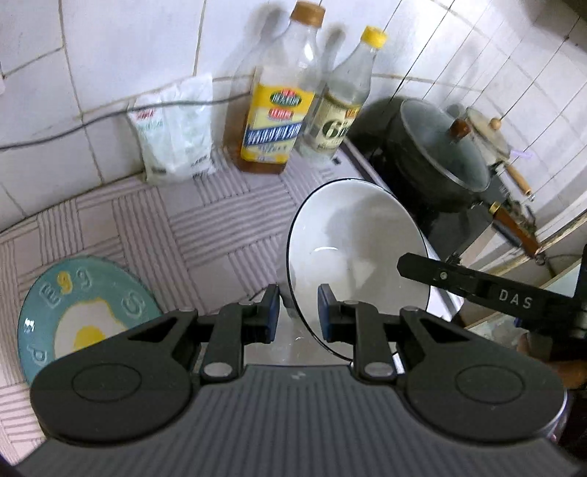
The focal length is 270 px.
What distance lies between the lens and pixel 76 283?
9.24 inches

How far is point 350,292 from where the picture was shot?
18.8cm

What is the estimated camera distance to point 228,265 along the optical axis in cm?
33.0

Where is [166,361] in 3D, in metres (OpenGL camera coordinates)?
(-0.034, -0.034, -0.061)

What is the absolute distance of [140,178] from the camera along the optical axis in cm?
35.6

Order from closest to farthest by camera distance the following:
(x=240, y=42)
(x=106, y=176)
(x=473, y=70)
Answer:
1. (x=240, y=42)
2. (x=106, y=176)
3. (x=473, y=70)

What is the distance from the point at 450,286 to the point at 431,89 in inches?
26.15

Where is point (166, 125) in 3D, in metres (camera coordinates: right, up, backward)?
(-0.153, 0.127, -0.282)

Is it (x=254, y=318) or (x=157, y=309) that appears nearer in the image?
(x=254, y=318)

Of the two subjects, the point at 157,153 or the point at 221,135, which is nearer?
the point at 157,153

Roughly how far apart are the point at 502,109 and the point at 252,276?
1115 mm

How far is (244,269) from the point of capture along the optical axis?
1.094 feet

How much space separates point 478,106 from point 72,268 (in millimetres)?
1295

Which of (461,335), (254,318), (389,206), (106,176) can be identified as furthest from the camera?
(106,176)

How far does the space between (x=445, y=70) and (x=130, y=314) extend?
818 millimetres

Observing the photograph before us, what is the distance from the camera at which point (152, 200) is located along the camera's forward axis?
0.344m

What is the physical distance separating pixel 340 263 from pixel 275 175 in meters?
0.266

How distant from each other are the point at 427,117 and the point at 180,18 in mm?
484

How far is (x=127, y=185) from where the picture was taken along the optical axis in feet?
1.128

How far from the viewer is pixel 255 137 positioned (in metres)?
0.350

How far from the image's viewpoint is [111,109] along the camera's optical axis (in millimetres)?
252

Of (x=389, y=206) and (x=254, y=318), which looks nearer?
(x=254, y=318)

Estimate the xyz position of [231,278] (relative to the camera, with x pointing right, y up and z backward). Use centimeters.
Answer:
(-7.7, -5.6, -32.4)
